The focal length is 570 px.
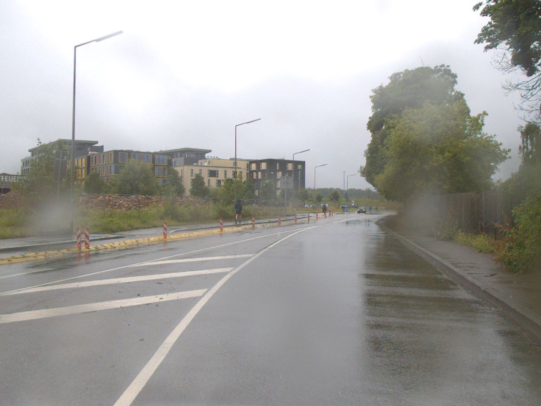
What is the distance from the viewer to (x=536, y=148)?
240ft

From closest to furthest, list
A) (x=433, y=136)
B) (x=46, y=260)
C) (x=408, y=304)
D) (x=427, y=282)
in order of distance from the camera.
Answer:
(x=408, y=304)
(x=427, y=282)
(x=46, y=260)
(x=433, y=136)

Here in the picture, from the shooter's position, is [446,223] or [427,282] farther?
[446,223]

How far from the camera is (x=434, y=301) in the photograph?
9.48 metres

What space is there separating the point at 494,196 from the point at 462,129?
21242mm

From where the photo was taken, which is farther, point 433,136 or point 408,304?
point 433,136

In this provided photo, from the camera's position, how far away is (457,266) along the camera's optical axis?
13838mm

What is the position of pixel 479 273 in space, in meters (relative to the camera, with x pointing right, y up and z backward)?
(4.56, -1.46, -12.47)

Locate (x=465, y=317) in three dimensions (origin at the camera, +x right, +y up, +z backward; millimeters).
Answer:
(2768, -1546, -8122)

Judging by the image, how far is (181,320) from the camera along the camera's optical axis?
745 centimetres

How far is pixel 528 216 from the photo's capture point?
12072mm

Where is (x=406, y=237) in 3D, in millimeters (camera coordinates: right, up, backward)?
(6312, -1523, -26584)

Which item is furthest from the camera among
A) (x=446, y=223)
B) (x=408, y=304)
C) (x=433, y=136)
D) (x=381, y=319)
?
(x=433, y=136)

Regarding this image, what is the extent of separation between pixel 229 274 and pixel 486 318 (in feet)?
18.5

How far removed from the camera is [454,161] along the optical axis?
39554 millimetres

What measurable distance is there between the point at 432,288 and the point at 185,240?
612 inches

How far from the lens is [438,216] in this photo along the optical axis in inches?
1194

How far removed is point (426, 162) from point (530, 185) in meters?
23.6

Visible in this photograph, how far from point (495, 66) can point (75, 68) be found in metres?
19.3

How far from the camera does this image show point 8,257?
15.5 metres

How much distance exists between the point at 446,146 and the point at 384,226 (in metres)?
6.91

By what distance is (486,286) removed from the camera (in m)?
10.6

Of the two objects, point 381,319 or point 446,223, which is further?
point 446,223
